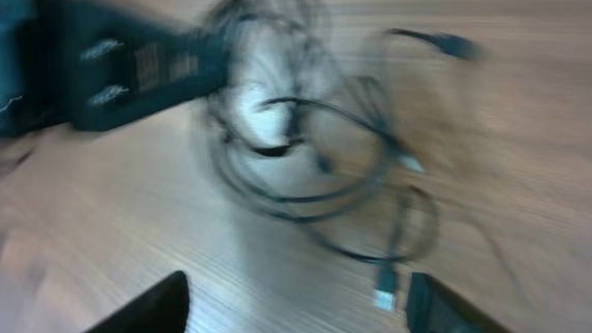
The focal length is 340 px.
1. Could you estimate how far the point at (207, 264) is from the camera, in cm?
34.8 centimeters
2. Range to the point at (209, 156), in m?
0.376 meters
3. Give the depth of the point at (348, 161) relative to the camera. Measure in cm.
30.2 centimeters
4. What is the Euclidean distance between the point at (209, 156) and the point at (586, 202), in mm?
331 millimeters
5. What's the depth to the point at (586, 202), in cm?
21.9 centimeters
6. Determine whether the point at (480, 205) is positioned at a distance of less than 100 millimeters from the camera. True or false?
False
